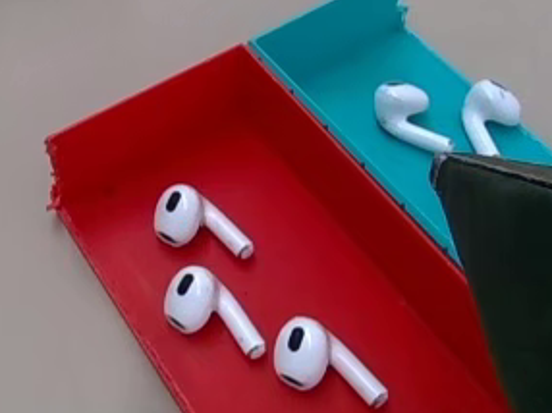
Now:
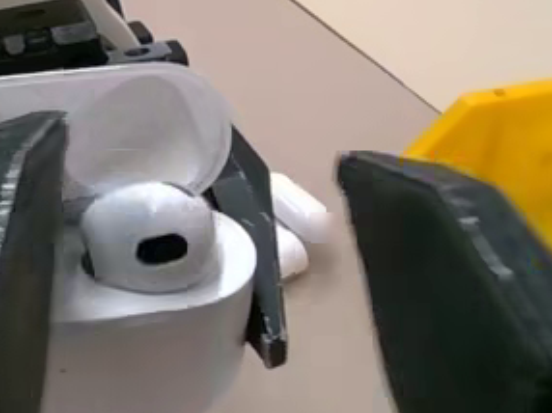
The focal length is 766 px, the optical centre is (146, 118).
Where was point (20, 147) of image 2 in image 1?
on the gripper
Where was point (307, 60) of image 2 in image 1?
out of view
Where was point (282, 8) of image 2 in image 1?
out of view
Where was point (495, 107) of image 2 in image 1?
out of view
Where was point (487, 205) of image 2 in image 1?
on the gripper
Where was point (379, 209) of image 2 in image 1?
on the gripper
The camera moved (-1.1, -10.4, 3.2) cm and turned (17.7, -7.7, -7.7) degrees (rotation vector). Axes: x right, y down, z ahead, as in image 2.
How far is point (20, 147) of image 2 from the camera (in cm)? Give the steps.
In image 1: it moves with the camera, so can't triangulate
Depth by eye ≈ 9.6 cm
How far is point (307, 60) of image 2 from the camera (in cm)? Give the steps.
In image 1: out of view, so can't triangulate
Depth by eye ≈ 56.8 cm
